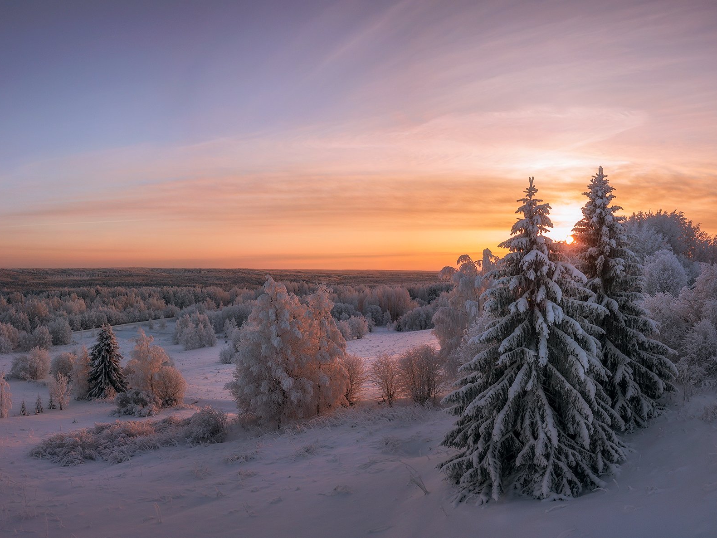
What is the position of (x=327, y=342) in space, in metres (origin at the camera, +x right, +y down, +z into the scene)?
(-1.56, 3.65, 22.62)

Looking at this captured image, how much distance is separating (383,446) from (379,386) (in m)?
8.62

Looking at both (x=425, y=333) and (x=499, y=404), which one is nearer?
(x=499, y=404)

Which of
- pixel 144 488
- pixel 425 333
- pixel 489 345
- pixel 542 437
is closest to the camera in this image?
pixel 542 437

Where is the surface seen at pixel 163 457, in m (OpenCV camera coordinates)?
(-7.11, 6.89, 16.29)

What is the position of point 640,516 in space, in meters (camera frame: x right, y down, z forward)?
(4.09, 3.62, 7.06)

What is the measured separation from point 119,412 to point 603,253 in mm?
25430

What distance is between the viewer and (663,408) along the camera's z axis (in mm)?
10569

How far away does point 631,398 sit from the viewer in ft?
34.4

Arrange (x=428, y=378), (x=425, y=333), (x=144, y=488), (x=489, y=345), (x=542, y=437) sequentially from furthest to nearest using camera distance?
(x=425, y=333)
(x=428, y=378)
(x=144, y=488)
(x=489, y=345)
(x=542, y=437)

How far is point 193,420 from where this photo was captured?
19419mm

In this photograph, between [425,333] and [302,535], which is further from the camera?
[425,333]

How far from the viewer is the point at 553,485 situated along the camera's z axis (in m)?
8.37

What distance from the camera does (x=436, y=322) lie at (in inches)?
925

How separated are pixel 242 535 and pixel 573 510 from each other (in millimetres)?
6168

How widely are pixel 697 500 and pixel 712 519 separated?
589 mm

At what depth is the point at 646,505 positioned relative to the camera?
24.1 ft

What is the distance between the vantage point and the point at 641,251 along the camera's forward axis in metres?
26.3

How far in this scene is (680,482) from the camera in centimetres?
777

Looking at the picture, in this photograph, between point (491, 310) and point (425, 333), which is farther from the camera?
point (425, 333)

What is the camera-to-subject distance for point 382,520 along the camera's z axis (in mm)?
9154

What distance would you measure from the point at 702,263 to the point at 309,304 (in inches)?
640

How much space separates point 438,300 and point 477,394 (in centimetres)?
3254
